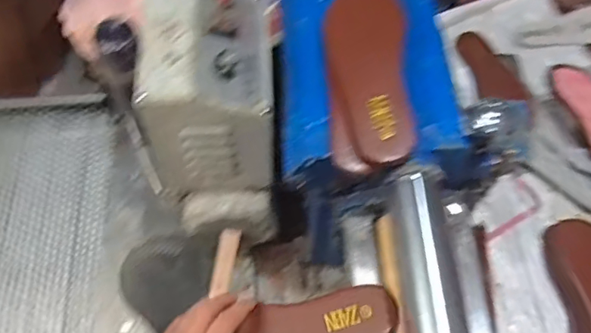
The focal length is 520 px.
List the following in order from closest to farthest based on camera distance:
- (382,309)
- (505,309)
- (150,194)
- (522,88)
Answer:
(382,309) < (505,309) < (150,194) < (522,88)

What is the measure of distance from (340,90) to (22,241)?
64.6 cm

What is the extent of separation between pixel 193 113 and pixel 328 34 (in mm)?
168

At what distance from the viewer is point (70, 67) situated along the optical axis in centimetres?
99.7

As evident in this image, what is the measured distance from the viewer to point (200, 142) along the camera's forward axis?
0.618m

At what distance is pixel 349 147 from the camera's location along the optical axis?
51.9 cm

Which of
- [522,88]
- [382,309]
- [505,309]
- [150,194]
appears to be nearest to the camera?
[382,309]

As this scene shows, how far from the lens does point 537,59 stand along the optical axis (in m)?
0.998

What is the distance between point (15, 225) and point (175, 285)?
12.76 inches

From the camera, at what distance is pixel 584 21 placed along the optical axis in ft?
3.458

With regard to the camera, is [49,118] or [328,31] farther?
[49,118]

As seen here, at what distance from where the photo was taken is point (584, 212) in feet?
2.832

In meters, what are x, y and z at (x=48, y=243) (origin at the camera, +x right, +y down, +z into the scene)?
(-0.432, 0.134, 0.869)

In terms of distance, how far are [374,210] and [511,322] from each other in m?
0.339

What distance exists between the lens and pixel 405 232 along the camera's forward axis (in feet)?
1.672

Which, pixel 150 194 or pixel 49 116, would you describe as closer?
pixel 150 194

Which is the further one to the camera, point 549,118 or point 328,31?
point 549,118

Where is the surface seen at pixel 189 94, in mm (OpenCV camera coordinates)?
(-110, -74, 533)

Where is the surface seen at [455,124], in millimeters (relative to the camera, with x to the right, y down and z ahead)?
(159, -42, 545)

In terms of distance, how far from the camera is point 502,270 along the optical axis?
0.821m

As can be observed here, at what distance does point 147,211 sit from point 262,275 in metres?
0.233

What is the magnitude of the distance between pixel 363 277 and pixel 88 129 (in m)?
0.669

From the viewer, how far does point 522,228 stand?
855 millimetres
